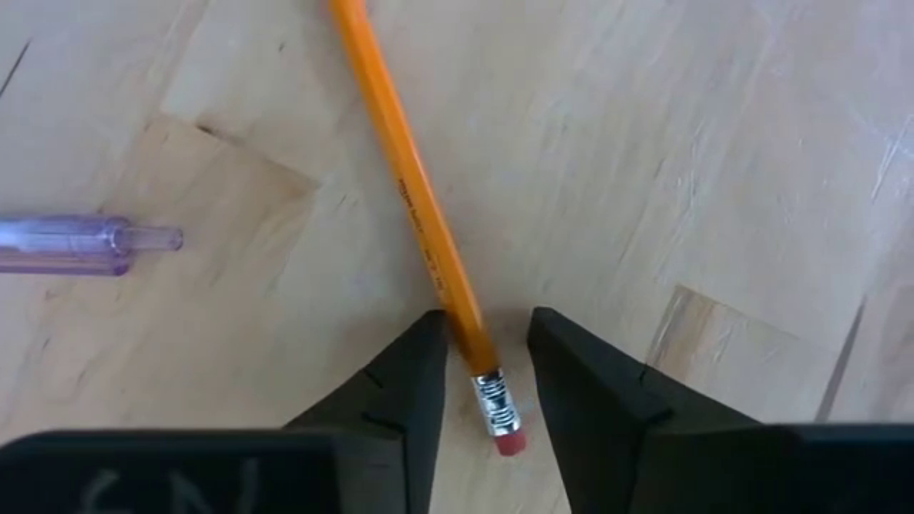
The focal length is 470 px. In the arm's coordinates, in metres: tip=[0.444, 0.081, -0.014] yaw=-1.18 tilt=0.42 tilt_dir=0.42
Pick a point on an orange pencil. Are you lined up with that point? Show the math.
Orange pencil: pixel (414, 200)
Where the gripper would land: (500, 335)
Offset right in the picture ≈ -0.020 m
Offset up in the picture ≈ 0.030 m
Picture right, in the arm's axes = (cos(yaw), sin(yaw)) = (cos(-1.18), sin(-1.18)) = (0.381, -0.925)
Picture up, in the arm's axes = (-sin(yaw), cos(yaw)) = (0.925, 0.381)
Move = offset right · picture right + offset up · picture up = -0.020 · (0.381, -0.925) + 0.030 · (0.925, 0.381) = (0.020, 0.030) m
Goal = tip + move = (0.444, 0.081) + (0.020, 0.030) = (0.464, 0.111) m
Length of the move = √(0.020² + 0.030²) = 0.036 m
Lined up (within 0.02 m)? 0.036 ≥ 0.02, so no
